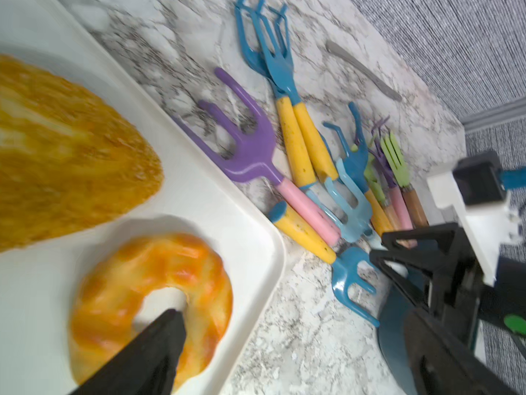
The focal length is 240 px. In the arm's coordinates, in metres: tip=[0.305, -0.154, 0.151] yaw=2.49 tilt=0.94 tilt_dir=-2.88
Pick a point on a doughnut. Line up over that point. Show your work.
Doughnut: at (154, 263)
Where the gripper would land: (190, 281)
Gap right in the image ≈ -0.025 m
Gap up in the image ≈ 0.013 m
Image right, in the arm's axes = (cos(yaw), sin(yaw)) = (cos(2.49), sin(2.49)) = (-0.795, 0.606)
Image up, in the arm's axes = (-sin(yaw), cos(yaw)) = (-0.606, -0.795)
Move = gap right · image right + gap up · image up = -0.025 · (-0.795, 0.606) + 0.013 · (-0.606, -0.795) = (0.012, -0.025) m
Target = tip + move = (0.305, -0.154) + (0.012, -0.025) = (0.317, -0.179) m
Length of the move = √(0.012² + (-0.025)²) = 0.028 m
Lined up to begin with (within 0.02 m)? 0.028 ≥ 0.02, so no
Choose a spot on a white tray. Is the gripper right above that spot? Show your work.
White tray: at (1, 298)
Where the gripper would land: (190, 281)
Gap right in the image ≈ -0.097 m
Gap up in the image ≈ -0.001 m
Image right, in the arm's axes = (cos(yaw), sin(yaw)) = (cos(2.49), sin(2.49)) = (-0.795, 0.606)
Image up, in the arm's axes = (-sin(yaw), cos(yaw)) = (-0.606, -0.795)
Move = gap right · image right + gap up · image up = -0.097 · (-0.795, 0.606) + (-0.001) · (-0.606, -0.795) = (0.078, -0.058) m
Target = tip + move = (0.305, -0.154) + (0.078, -0.058) = (0.383, -0.212) m
Length of the move = √(0.078² + (-0.058)²) = 0.097 m
Lined up (within 0.02 m)? 0.097 ≥ 0.02, so no
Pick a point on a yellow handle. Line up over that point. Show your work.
Yellow handle: at (322, 161)
Where the gripper would land: (190, 281)
Gap right in the image ≈ 0.152 m
Gap up in the image ≈ 0.117 m
Image right, in the arm's axes = (cos(yaw), sin(yaw)) = (cos(2.49), sin(2.49)) = (-0.795, 0.606)
Image up, in the arm's axes = (-sin(yaw), cos(yaw)) = (-0.606, -0.795)
Move = gap right · image right + gap up · image up = 0.152 · (-0.795, 0.606) + 0.117 · (-0.606, -0.795) = (-0.192, -0.001) m
Target = tip + move = (0.305, -0.154) + (-0.192, -0.001) = (0.113, -0.155) m
Length of the move = √((-0.192)² + (-0.001)²) = 0.192 m
Lined up to begin with (within 0.02 m)? 0.192 ≥ 0.02, so no
